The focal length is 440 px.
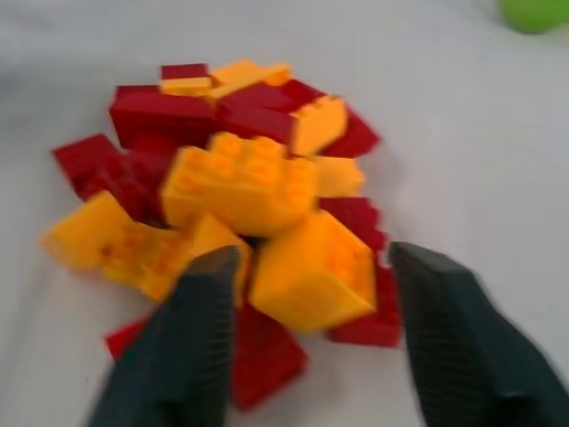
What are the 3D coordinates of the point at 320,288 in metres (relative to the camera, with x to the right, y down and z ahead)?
(0.012, 0.025, 0.147)

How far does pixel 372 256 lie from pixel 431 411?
0.102 metres

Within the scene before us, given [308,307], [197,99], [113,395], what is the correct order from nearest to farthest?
[113,395], [308,307], [197,99]

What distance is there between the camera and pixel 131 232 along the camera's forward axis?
184 mm

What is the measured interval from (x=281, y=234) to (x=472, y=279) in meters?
0.102

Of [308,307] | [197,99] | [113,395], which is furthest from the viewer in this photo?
[197,99]

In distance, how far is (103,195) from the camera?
181 millimetres

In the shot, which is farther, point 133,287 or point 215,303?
point 133,287

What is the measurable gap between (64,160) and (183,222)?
83 millimetres

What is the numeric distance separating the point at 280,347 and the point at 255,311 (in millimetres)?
18

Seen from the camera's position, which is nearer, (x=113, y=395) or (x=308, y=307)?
(x=113, y=395)

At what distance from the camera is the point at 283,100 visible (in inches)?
9.25

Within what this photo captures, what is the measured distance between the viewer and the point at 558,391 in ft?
0.195

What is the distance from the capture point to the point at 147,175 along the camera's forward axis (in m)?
0.201

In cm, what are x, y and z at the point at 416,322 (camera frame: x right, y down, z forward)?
(2.5, 2.1, 8.3)

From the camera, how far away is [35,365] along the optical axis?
166 millimetres

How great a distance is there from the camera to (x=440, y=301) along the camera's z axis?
0.072 meters

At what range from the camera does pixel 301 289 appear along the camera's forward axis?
149 mm

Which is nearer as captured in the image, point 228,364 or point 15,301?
point 228,364

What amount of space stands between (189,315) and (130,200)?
0.136 metres

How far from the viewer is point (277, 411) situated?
15.6 cm

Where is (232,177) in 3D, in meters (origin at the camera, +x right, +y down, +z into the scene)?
(-0.020, -0.014, 0.166)

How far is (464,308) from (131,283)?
0.146m
